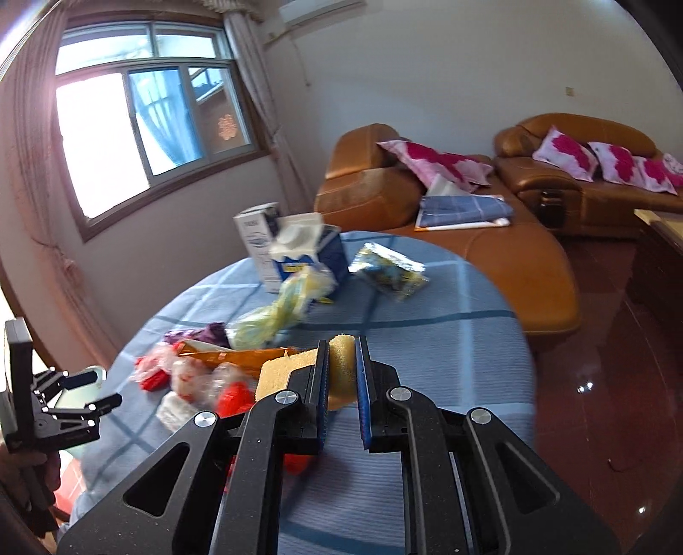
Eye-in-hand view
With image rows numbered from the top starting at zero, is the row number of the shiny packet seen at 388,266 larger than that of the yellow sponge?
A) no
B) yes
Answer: A
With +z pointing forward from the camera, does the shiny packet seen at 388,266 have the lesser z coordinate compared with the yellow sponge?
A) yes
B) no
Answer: B
